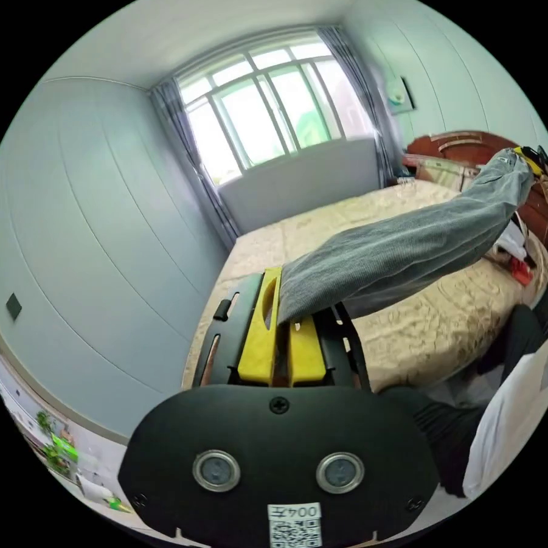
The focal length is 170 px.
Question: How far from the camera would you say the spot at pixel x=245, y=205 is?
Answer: 237.5 centimeters

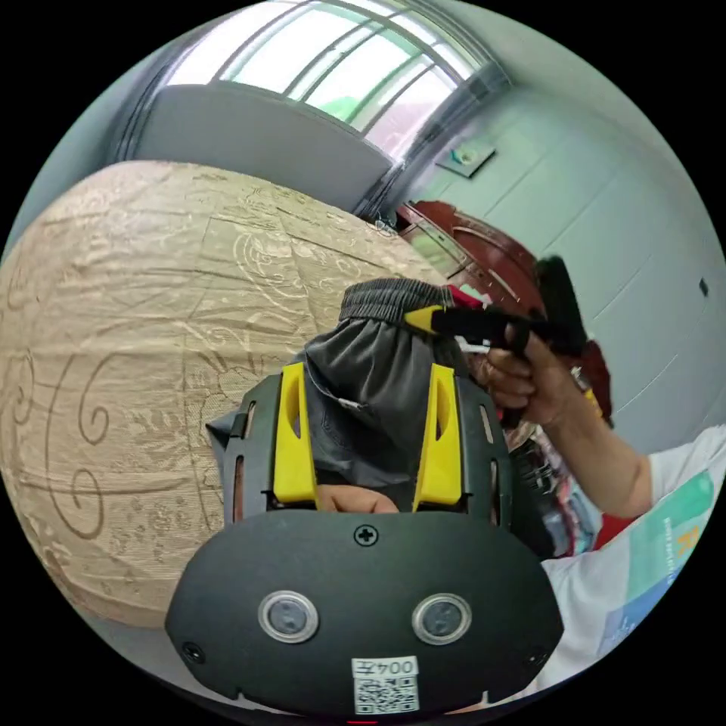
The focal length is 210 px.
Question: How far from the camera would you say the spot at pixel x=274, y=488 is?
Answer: 6.1 centimeters

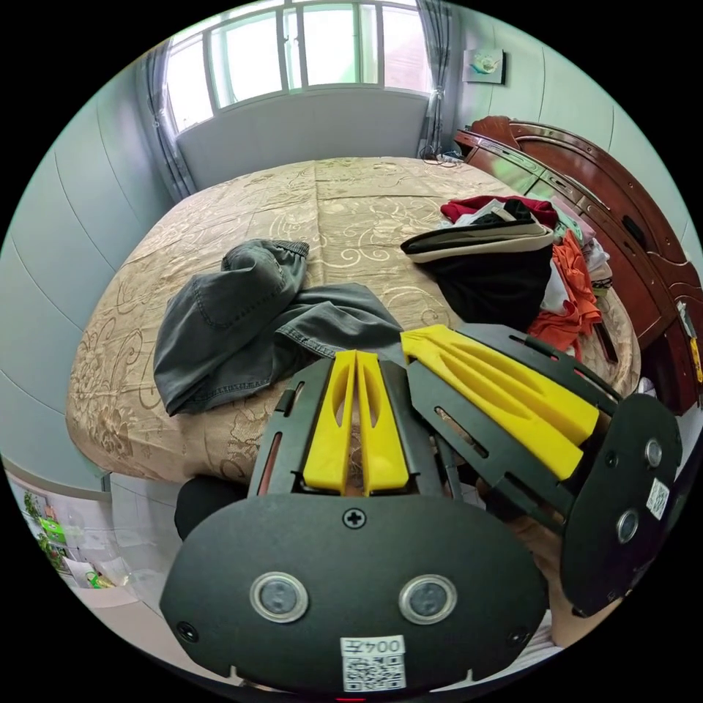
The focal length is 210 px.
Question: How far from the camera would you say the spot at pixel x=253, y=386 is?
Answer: 31.8 centimeters

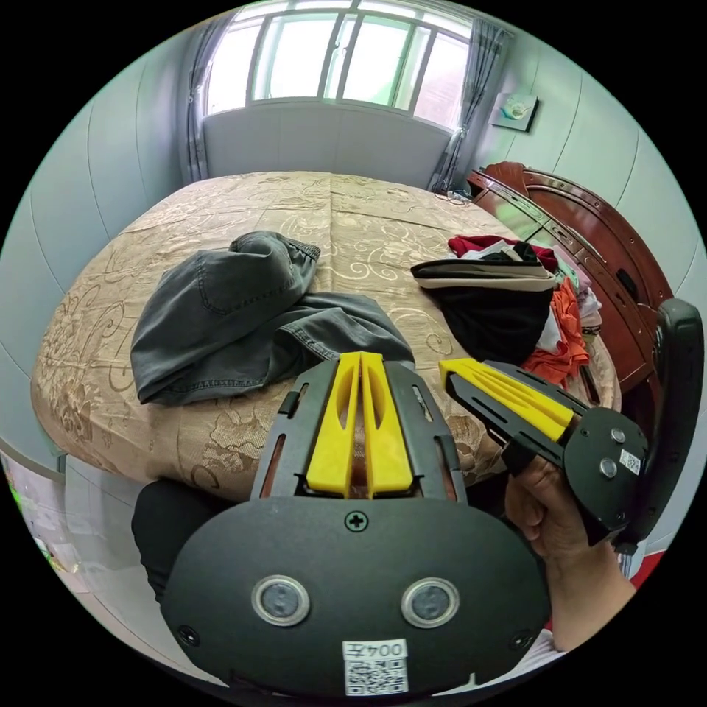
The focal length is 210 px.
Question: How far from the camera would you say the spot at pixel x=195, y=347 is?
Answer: 25.1 centimeters

